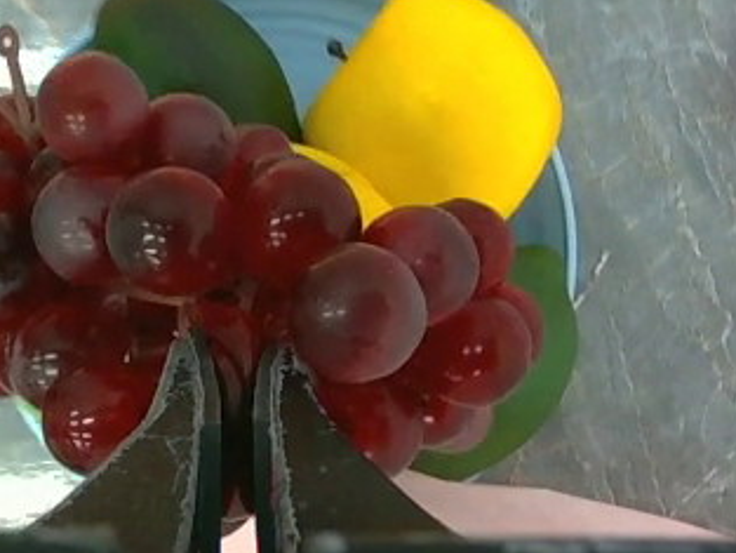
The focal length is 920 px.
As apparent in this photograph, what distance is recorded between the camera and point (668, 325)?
366 millimetres

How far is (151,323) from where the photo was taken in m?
0.151

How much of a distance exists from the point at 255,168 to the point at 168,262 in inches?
1.09

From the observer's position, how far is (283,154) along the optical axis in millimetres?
162

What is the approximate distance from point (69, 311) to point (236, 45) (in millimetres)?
138

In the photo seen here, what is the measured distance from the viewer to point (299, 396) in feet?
0.386

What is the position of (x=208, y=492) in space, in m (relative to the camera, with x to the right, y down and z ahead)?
(-0.015, 0.021, 0.088)

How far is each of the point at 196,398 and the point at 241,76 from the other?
0.170 metres

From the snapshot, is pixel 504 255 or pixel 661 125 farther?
pixel 661 125

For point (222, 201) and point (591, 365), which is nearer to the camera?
point (222, 201)

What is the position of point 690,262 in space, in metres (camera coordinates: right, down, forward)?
(0.122, -0.006, 0.366)

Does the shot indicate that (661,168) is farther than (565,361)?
Yes

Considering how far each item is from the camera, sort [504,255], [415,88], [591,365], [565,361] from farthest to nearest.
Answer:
[591,365] > [565,361] > [415,88] > [504,255]

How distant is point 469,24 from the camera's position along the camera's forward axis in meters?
0.268

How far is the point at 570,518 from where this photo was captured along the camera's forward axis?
1.153ft

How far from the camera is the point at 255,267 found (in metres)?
0.142

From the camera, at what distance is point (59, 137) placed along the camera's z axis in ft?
0.504

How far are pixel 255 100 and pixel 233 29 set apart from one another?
0.022 metres

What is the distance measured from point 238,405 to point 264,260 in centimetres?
3.0

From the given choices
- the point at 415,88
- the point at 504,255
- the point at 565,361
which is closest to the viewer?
the point at 504,255

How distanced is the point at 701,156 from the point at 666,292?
54 mm

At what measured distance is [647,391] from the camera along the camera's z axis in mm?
366

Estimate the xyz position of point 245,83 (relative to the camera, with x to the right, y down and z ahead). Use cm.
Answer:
(-3.6, -5.7, 26.8)
